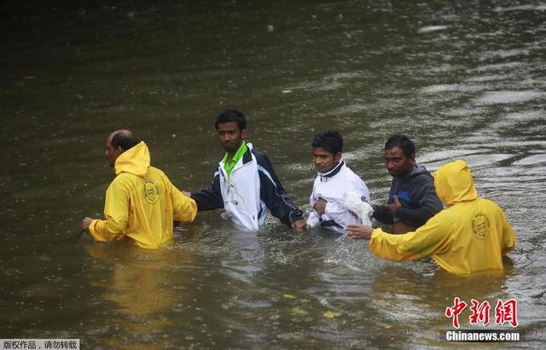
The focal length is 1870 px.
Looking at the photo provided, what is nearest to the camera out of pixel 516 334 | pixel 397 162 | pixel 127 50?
pixel 516 334

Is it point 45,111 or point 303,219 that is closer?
point 303,219

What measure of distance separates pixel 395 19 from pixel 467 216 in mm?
20073

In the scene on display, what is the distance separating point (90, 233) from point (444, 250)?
4266 mm

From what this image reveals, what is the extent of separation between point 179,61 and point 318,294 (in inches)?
609

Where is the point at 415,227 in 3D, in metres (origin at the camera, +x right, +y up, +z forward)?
(1.20, -0.44, 15.80)

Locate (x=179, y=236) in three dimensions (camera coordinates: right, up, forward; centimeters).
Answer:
(-88, -58, 1758)

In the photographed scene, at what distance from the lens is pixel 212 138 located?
22.9 m

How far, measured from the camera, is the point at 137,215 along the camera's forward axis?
1630 cm

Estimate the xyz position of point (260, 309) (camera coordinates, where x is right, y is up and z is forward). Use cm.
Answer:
(-9, -100, 1390)

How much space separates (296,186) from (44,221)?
113 inches

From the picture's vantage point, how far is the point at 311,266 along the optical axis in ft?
52.0

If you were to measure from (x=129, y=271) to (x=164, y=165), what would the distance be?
5585 mm

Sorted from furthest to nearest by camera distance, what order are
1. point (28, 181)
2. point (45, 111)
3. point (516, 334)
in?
point (45, 111) → point (28, 181) → point (516, 334)

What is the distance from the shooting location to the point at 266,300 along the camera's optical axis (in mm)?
14234

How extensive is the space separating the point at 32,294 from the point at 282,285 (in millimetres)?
1990

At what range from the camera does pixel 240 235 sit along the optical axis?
17.4 meters

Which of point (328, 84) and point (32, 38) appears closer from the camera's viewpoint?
point (328, 84)

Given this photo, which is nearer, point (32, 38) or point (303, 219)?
point (303, 219)

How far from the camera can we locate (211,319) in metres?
13.6

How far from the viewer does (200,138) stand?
2291cm

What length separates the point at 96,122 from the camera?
79.9 ft

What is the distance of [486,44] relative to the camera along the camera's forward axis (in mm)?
30266
